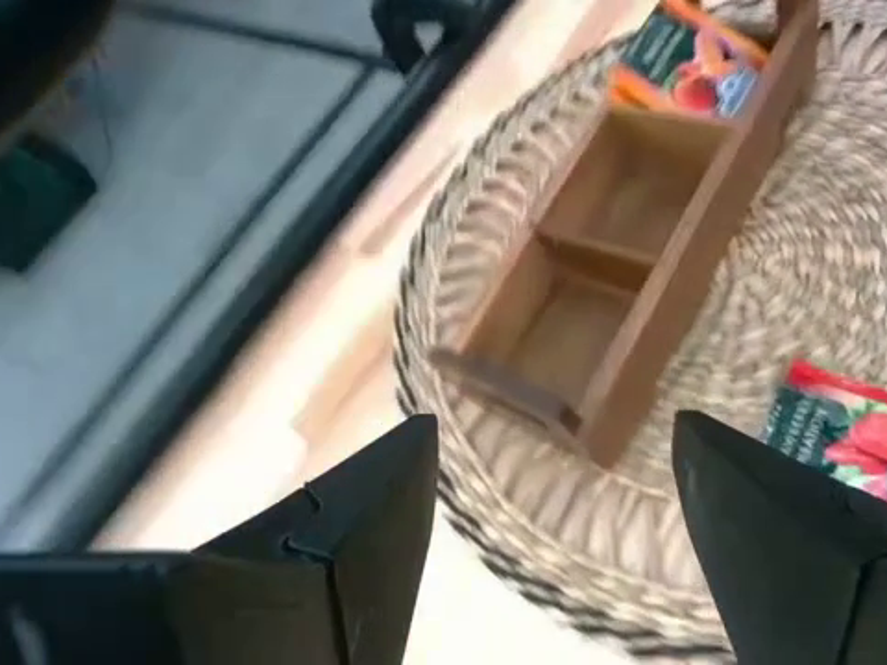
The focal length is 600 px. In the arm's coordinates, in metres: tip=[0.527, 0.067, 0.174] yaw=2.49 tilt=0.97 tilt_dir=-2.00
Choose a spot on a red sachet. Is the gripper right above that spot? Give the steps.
Red sachet: at (880, 444)
Spot straight below the gripper: (660, 601)
Error right in the image ≈ 0.094 m
Error up in the image ≈ 0.049 m
Image right, in the arm's axes = (cos(yaw), sin(yaw)) = (cos(2.49), sin(2.49)) = (-0.795, 0.606)
Image up, in the arm's axes = (-sin(yaw), cos(yaw)) = (-0.606, -0.795)
Move = error right × image right + error up × image up = 0.094 × (-0.795, 0.606) + 0.049 × (-0.606, -0.795) = (-0.104, 0.018) m
New position = tip + move = (0.527, 0.067) + (-0.104, 0.018) = (0.423, 0.085) m
Length of the move = √((-0.104)² + 0.018²) = 0.106 m
Lined up (within 0.02 m)? 0.106 ≥ 0.02, so no
